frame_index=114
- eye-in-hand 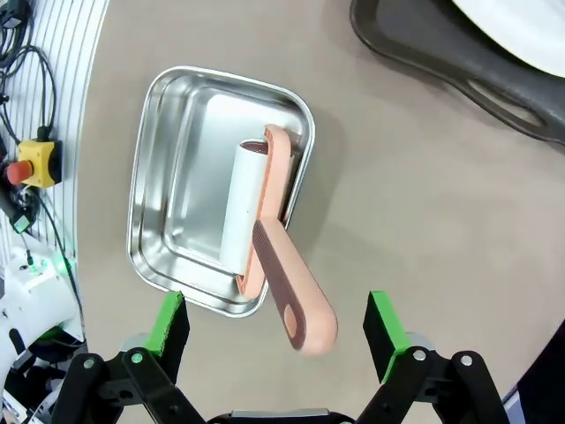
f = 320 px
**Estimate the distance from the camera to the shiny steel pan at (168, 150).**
~267mm

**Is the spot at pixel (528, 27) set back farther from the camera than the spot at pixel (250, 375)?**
No

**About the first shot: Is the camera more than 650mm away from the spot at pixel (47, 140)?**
No

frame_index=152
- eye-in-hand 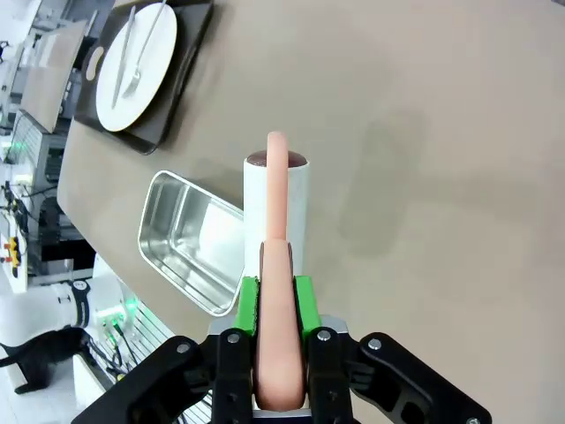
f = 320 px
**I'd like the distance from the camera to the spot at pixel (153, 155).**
~485mm

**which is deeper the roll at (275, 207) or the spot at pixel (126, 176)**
The spot at pixel (126, 176)

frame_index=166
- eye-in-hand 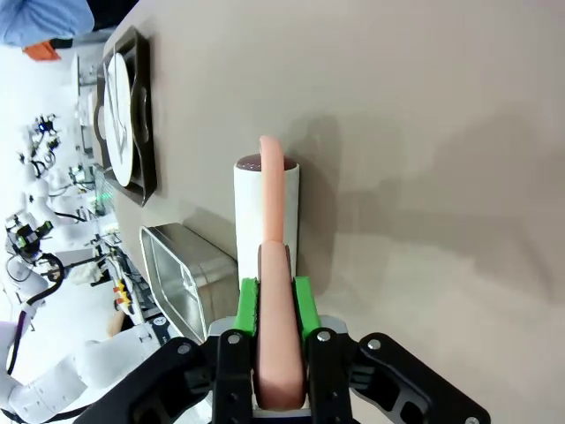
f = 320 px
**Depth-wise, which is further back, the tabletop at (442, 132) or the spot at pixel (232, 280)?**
The spot at pixel (232, 280)

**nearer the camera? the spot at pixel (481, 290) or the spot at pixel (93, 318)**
The spot at pixel (481, 290)

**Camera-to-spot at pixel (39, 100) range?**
~3020mm

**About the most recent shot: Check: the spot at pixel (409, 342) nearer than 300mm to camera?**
Yes

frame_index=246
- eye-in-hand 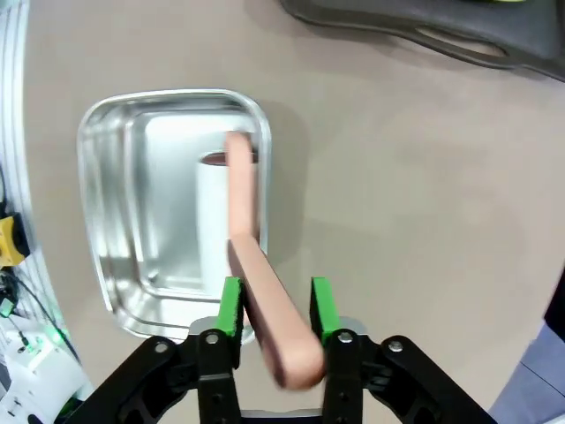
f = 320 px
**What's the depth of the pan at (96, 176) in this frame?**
~201mm

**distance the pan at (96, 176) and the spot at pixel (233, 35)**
~143mm

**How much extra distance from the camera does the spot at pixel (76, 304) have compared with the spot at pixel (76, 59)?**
~82mm

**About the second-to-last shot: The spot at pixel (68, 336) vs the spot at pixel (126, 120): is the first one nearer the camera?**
No

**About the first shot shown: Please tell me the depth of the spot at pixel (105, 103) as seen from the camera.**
~277mm

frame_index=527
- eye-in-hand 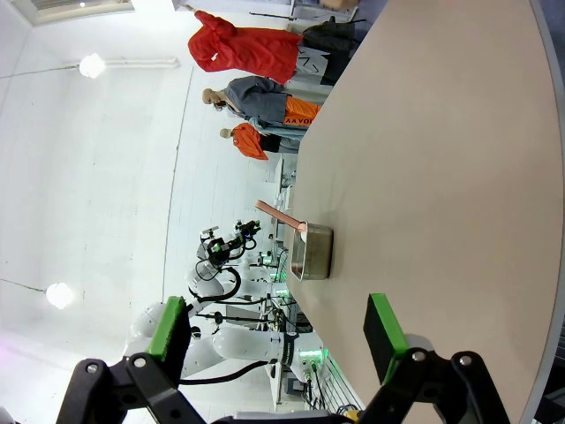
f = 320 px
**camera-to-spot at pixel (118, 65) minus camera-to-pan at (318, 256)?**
~3551mm

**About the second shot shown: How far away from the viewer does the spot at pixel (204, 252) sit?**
~425mm

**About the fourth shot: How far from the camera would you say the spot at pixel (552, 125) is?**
~217mm

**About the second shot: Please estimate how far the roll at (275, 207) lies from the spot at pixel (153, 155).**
~378mm

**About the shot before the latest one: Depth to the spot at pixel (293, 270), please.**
~270mm

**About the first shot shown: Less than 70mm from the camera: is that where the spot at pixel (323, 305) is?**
No

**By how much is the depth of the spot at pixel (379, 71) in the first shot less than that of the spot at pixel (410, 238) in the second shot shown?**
62mm

